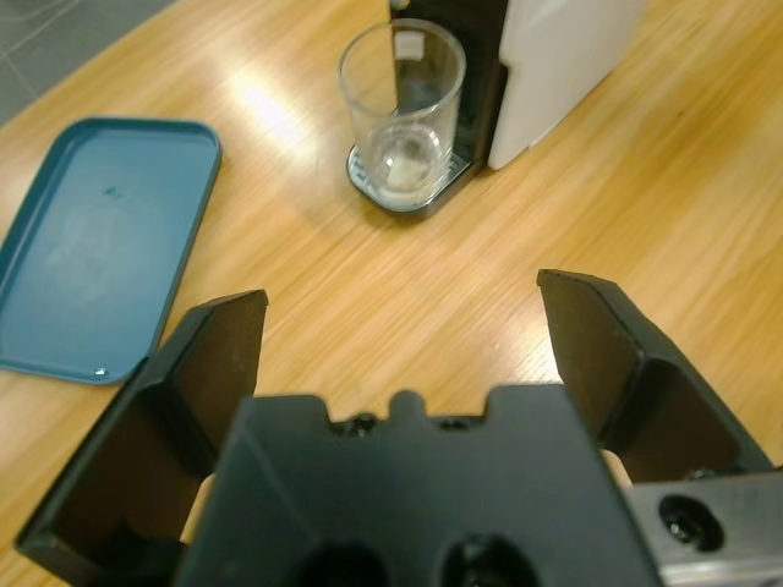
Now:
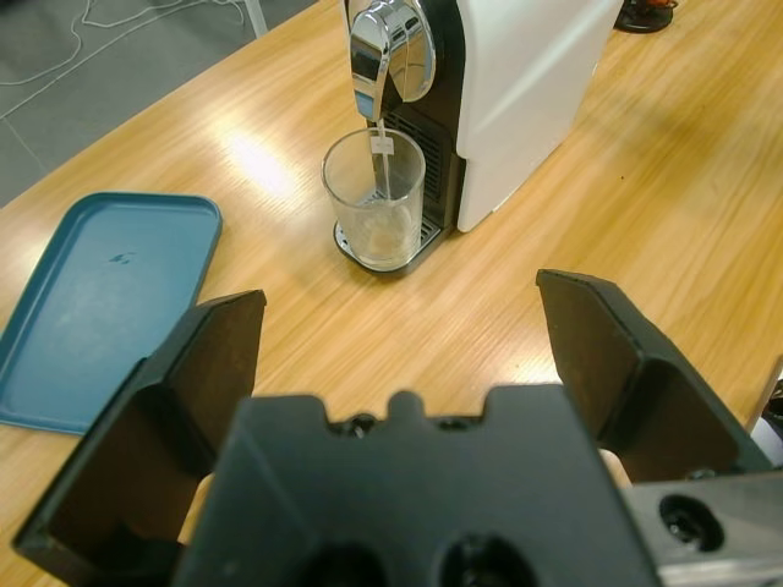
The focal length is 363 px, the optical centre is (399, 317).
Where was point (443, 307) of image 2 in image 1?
[468, 255]
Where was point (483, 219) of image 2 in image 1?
[518, 155]
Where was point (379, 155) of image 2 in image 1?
[404, 64]
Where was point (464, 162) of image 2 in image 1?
[506, 72]
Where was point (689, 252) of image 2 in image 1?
[752, 202]
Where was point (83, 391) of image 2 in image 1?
[76, 334]
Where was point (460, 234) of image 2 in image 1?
[491, 172]
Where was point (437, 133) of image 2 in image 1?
[477, 32]
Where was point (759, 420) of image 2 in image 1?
out of view
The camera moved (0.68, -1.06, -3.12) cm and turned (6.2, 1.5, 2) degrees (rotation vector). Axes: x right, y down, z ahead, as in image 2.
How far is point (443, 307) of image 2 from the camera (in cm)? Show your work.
In image 1: (468, 255)
Lens distortion: small
Without the rotation = (468, 255) rotated by (-6.2, -1.5, -2) degrees = (456, 293)
Disparity in y = 293 - 307 = -14 px
Pixels from centre = 293 - 317 = -24 px
Depth = (focal length * move down - pixels from centre * move ahead) / disparity = (363 * (-1.06) - (-24) * (-3.12)) / (-14) = (-384.78 - 74.88) / (-14) = -459.66 / (-14) = 32.8 cm
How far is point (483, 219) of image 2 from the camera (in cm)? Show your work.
In image 1: (518, 155)
Lens distortion: small
Without the rotation = (518, 155) rotated by (-6.2, -1.5, -2) degrees = (498, 198)
Disparity in y = 198 - 219 = -21 px
Pixels from centre = 198 - 317 = -119 px
Depth = (focal length * move down - pixels from centre * move ahead) / disparity = (363 * (-1.06) - (-119) * (-3.12)) / (-21) = (-384.78 - 371.28) / (-21) = -756.06 / (-21) = 36.0 cm
